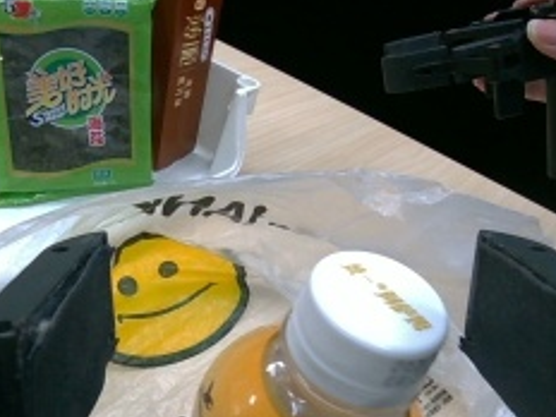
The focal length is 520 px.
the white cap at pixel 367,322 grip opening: 2.8 centimeters.
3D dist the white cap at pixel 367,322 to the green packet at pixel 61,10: 29.5 centimeters.
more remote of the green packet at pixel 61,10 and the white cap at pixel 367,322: The green packet.
